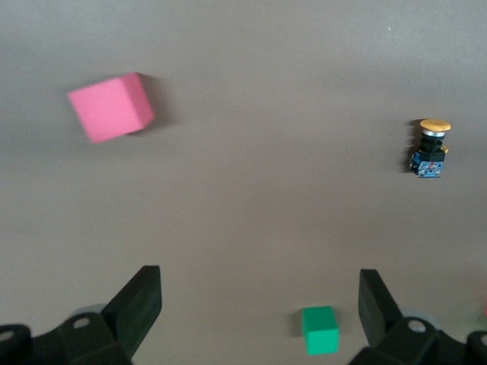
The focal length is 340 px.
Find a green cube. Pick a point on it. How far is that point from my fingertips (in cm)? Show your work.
Where the fingertips would meet: at (260, 287), depth ≈ 16.4 cm
Green cube: at (320, 329), depth ≈ 52.3 cm
Ahead = object depth − fingertip depth = 52.3 − 16.4 = 35.9 cm
Right of the fingertips ≈ 7.1 cm
Down from the fingertips ≈ 20.3 cm
Total distance = √(ahead² + right² + down²) = √(35.9² + 7.1² + 20.3²) = 41.8 cm
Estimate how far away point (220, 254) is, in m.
0.511
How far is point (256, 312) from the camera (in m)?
0.556
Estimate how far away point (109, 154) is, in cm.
44.1
